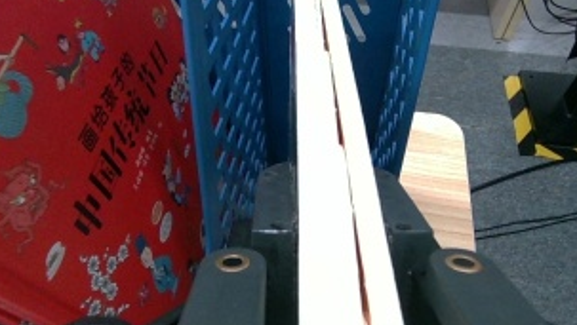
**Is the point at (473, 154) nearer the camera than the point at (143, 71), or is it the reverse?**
the point at (143, 71)

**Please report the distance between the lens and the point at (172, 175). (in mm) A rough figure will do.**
224 millimetres

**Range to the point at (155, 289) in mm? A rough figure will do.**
202 millimetres

